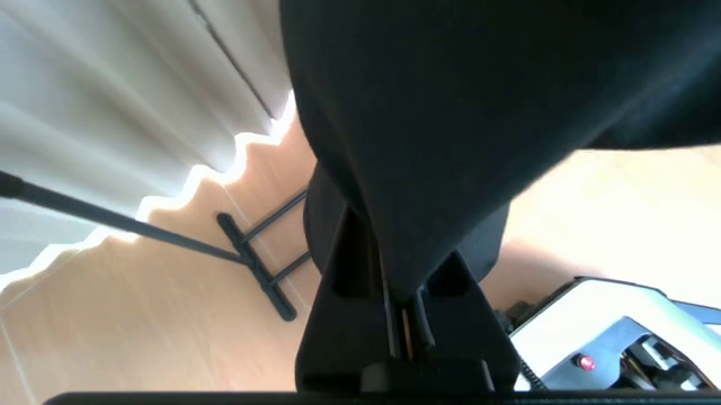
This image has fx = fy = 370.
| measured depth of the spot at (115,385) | 44.3 in. |
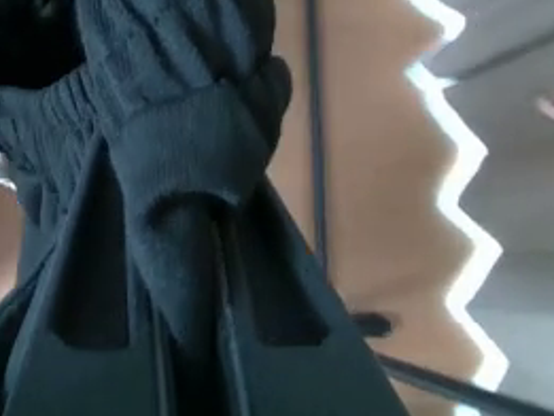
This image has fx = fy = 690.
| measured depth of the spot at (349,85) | 53.1 in. |
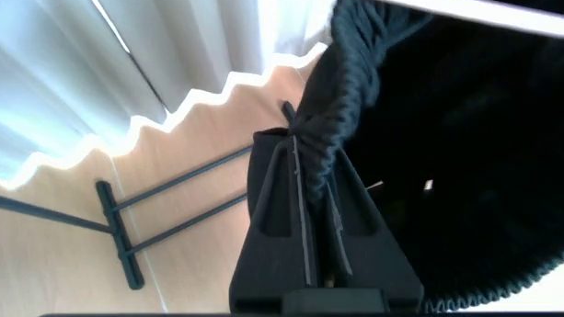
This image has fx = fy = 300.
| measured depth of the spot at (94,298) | 39.2 in. |
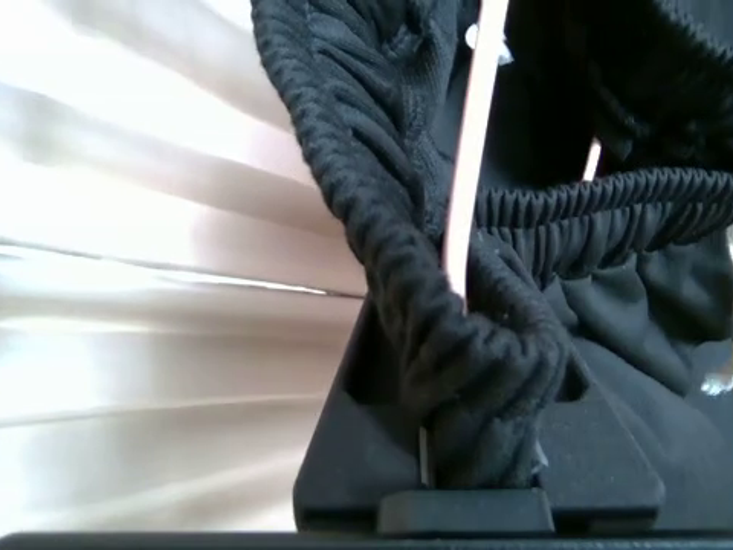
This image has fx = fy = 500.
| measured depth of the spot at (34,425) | 29.5 in. |
